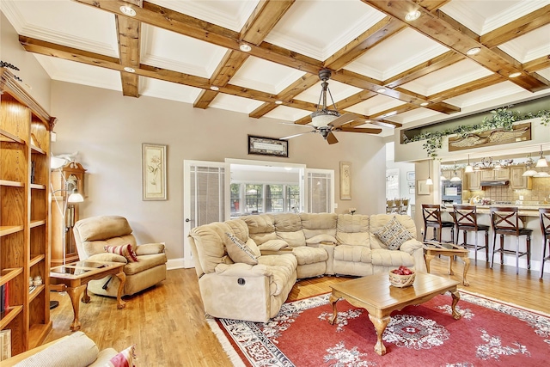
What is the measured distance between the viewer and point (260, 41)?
286 cm

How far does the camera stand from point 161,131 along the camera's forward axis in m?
4.88

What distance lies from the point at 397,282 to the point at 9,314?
127 inches

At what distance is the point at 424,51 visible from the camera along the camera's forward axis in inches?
135

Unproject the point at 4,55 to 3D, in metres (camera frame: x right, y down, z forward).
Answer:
(-2.69, -1.27, 2.62)

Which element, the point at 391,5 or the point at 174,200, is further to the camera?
the point at 174,200

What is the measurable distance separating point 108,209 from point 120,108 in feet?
5.67

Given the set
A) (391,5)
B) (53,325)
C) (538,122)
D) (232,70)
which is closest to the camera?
(391,5)

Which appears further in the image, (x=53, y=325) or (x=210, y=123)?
(x=210, y=123)

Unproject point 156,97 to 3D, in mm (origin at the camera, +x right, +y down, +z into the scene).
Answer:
(-2173, -1580, 4844)

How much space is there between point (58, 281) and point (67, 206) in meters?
1.63

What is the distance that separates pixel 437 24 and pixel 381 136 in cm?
542

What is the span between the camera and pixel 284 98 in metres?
4.65

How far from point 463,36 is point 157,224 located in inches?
202

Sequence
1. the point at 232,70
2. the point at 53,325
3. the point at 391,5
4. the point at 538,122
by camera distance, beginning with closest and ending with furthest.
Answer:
the point at 391,5 → the point at 53,325 → the point at 232,70 → the point at 538,122

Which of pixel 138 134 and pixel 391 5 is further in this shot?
pixel 138 134

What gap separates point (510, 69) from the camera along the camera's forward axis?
357cm

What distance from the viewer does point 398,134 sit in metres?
6.93

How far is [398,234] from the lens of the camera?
428 cm

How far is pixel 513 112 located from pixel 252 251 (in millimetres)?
5383

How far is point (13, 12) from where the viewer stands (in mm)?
2639

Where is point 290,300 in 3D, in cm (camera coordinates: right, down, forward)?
(20, 148, 335)

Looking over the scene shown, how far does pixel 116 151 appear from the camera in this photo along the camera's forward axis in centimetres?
448
